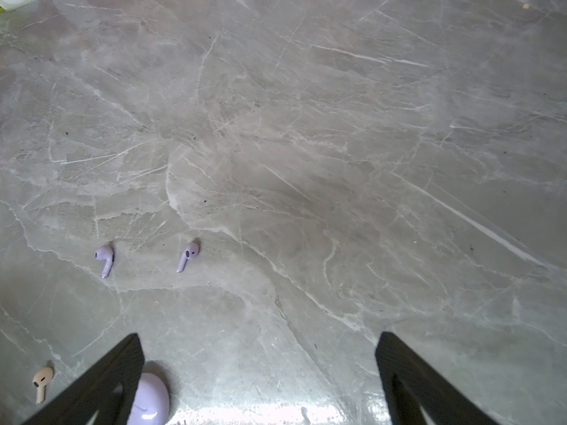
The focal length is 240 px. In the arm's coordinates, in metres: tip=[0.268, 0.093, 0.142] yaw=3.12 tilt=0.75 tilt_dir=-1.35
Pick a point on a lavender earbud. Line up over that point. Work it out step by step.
Lavender earbud: at (106, 255)
Where the gripper would land: (287, 310)
Gap right in the image ~ -0.194 m
Gap up in the image ~ 0.047 m
Image right, in the arm's axes = (cos(yaw), sin(yaw)) = (cos(3.12), sin(3.12)) = (-1.000, 0.022)
Image up, in the arm's axes = (-sin(yaw), cos(yaw)) = (-0.022, -1.000)
Move = gap right * image right + gap up * image up = -0.194 * (-1.000, 0.022) + 0.047 * (-0.022, -1.000) = (0.193, -0.051) m
Target = tip + move = (0.268, 0.093) + (0.193, -0.051) = (0.461, 0.042) m
Distance to move = sqrt(0.193**2 + (-0.051)**2) = 0.200 m
Lined up to begin with (within 0.02 m)? 0.200 >= 0.02, so no
